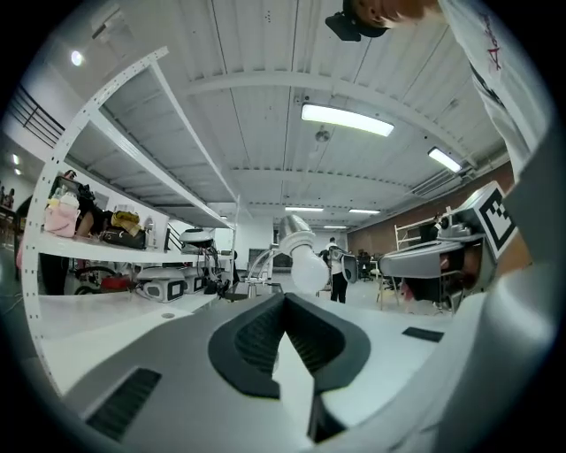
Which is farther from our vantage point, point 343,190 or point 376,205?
point 376,205

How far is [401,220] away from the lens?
3907mm

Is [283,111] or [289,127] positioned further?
[289,127]

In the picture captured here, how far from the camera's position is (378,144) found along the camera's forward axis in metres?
1.810

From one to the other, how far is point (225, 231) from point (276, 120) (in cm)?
476.8

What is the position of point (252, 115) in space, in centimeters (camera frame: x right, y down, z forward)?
(-38.1, -151.9, 152.1)

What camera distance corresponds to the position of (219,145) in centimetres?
204.9

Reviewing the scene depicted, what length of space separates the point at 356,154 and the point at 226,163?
259.6 cm

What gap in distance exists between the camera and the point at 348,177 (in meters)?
2.848

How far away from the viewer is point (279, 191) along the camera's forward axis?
3.782m

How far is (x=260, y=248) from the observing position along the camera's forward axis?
5346 mm

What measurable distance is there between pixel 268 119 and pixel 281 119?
187 mm

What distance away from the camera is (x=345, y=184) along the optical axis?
2985mm

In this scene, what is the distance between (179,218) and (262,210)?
139.41 inches

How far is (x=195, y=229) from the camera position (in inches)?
45.42

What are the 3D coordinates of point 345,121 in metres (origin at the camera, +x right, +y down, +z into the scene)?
(0.737, -1.171, 1.196)

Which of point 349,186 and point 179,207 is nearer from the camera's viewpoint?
point 179,207
